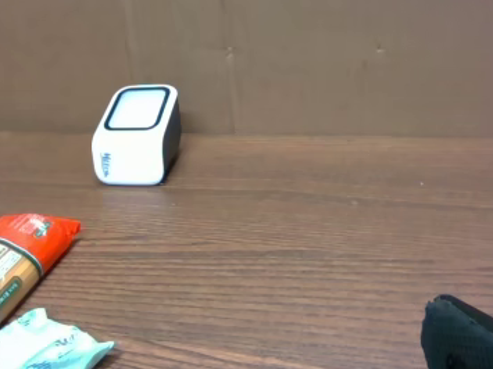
where's the teal packet from the tool tip, lateral vertical and depth
(Unit: metres) Answer in a sentence. Answer: In the tool frame, the teal packet is offset from the fingertips by 0.108 m left, 0.170 m down and 0.137 m forward.
